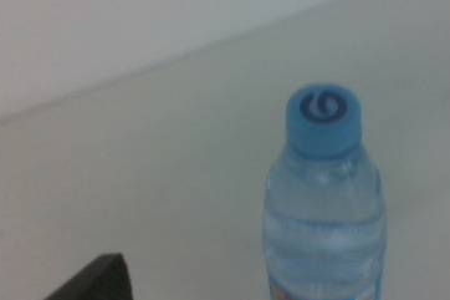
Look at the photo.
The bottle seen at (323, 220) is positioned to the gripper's right.
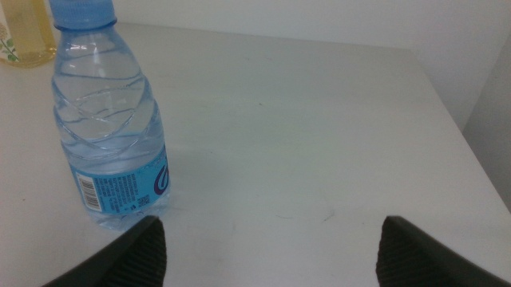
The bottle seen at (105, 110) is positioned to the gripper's left.
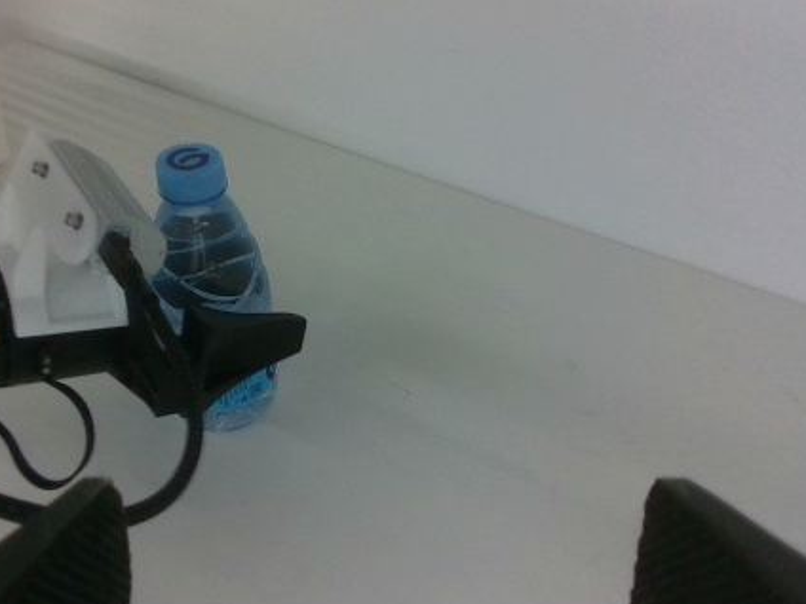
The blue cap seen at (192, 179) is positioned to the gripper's left.
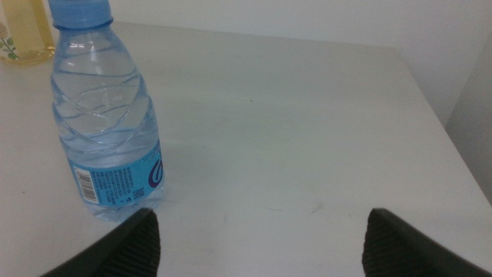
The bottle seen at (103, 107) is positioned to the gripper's left.
